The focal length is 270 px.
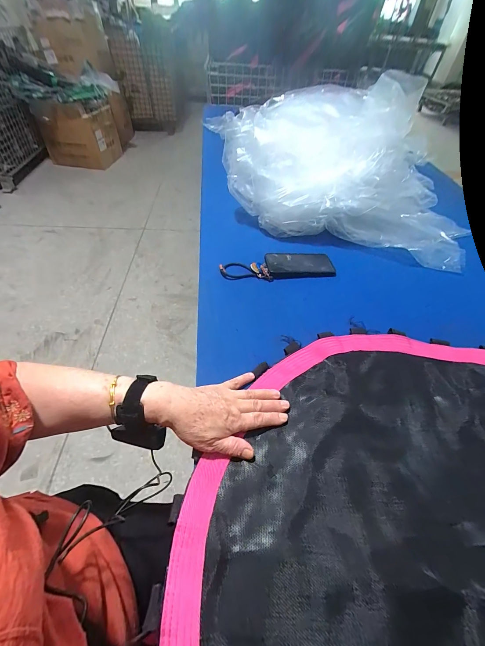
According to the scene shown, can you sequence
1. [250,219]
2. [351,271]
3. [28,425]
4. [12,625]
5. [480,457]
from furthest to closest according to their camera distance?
[250,219] > [351,271] > [480,457] > [28,425] > [12,625]

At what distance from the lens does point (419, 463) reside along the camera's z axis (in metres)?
0.389

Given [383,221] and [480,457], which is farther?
[383,221]

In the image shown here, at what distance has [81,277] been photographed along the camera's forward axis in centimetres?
168.5

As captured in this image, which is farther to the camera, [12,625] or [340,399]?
[340,399]

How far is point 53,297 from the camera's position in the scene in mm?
1583

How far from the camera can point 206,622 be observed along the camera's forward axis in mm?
272

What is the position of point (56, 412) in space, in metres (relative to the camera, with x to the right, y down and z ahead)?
(-0.230, 0.111, 0.336)

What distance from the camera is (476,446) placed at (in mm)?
400

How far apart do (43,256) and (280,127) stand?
1806 mm

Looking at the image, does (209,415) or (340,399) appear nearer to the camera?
(209,415)

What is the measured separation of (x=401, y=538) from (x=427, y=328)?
1.403 ft

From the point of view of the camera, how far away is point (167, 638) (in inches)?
10.18

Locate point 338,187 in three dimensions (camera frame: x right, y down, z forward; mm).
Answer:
(232, -329, 658)

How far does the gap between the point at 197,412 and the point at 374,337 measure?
1.202 ft

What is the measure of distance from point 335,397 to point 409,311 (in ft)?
1.058

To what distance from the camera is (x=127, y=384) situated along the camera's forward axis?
36.4 centimetres

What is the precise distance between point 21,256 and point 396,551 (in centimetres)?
228.1

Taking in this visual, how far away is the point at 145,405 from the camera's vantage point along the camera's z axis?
13.73 inches

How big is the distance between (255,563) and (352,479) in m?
0.161

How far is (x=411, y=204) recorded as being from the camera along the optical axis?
28.28 inches

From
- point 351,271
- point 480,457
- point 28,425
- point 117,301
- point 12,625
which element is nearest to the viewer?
point 12,625

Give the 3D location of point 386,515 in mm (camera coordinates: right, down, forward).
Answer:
(184, 246, 346)
